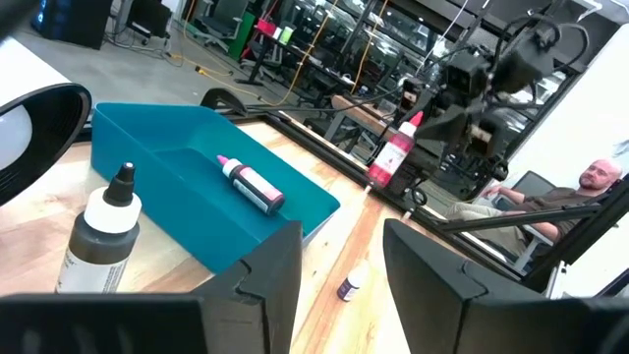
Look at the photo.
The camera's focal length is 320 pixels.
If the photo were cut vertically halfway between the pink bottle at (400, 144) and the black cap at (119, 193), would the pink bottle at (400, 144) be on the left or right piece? right
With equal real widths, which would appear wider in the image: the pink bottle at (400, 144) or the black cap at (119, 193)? the black cap
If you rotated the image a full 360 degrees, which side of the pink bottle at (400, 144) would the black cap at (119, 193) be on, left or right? left
